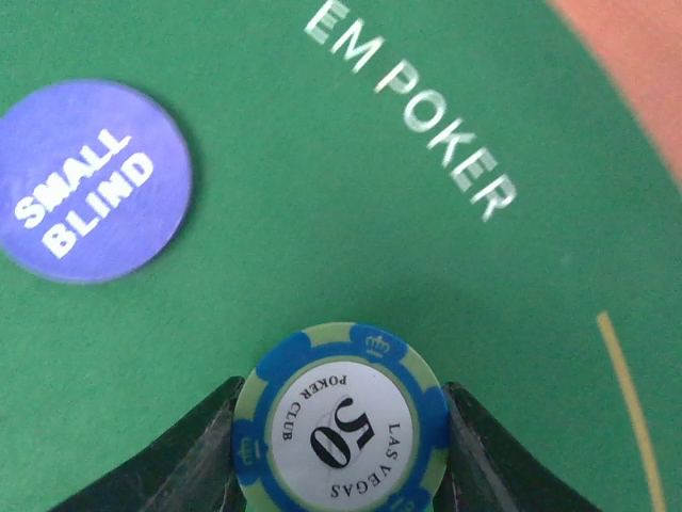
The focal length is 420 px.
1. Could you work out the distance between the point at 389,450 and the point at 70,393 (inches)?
Straight line: 2.9 in.
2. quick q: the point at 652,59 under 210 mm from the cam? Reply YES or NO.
YES
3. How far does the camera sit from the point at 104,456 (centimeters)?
9.6 cm from the camera.
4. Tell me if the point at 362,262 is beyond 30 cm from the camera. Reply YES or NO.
NO
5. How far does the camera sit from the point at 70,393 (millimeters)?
It's about 96 mm away.
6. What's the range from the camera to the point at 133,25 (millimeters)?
Looks like 102 mm.
